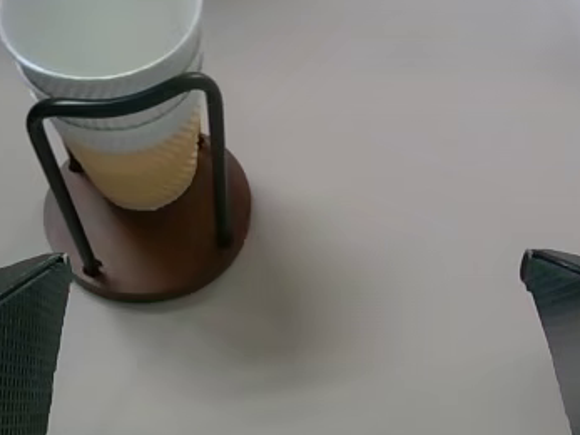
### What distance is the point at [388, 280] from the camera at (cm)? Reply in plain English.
31.4 centimetres from the camera.

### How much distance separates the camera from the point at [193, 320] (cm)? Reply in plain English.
Maybe 29.8 centimetres.

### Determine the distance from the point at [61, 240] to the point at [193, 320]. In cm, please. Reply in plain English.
About 7.6 centimetres.

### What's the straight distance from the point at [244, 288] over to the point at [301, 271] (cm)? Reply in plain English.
2.8 centimetres

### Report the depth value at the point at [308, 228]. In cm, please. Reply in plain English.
32.8 centimetres.

